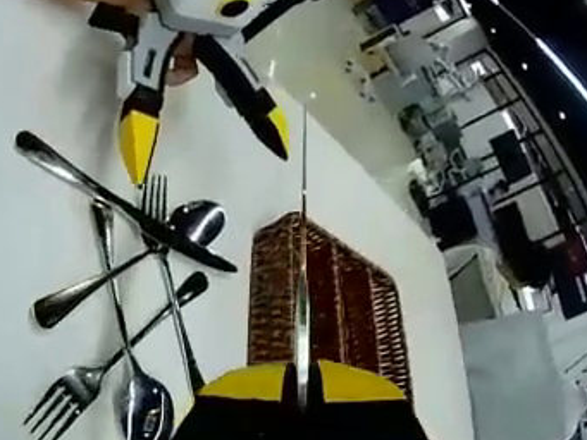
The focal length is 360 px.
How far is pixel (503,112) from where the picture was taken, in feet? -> 15.0 feet.
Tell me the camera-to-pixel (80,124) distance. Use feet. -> 0.9 feet.
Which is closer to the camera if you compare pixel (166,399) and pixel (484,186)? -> Pixel (166,399).
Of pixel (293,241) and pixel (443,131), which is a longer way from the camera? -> Pixel (443,131).
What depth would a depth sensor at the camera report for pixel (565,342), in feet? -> 11.9 feet.
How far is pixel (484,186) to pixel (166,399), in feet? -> 15.8 feet.
